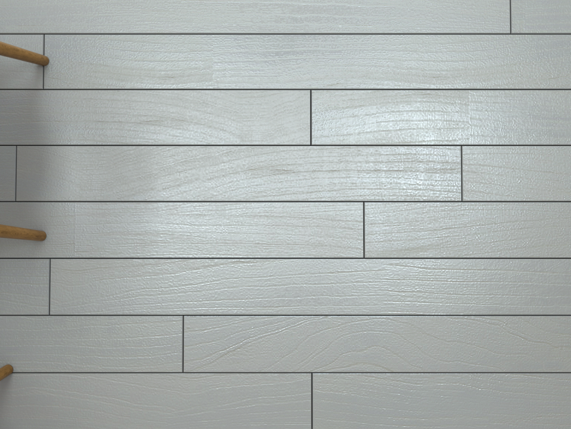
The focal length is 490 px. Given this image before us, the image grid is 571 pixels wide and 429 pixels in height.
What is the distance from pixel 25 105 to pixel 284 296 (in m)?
0.75

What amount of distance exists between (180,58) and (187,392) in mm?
772

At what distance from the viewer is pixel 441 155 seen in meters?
1.15

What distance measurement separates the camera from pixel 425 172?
1149 mm

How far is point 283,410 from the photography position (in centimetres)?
113

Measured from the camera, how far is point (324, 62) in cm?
116

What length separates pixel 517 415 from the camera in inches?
44.6

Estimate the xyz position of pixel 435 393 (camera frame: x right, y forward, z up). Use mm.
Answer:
(345, 1134, -444)

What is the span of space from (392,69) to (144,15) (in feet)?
1.95

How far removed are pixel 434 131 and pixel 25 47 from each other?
975 mm

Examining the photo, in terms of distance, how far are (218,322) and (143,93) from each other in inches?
22.1

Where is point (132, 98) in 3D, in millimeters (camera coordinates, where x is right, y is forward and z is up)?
(-356, 1155, 236)

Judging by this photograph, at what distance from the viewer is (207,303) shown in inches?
44.9

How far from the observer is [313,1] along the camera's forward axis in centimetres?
116

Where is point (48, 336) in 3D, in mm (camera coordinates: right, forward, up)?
(-546, 1138, -315)

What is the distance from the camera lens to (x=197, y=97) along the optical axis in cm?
115

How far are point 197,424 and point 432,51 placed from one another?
1.02 metres

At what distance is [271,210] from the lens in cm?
115
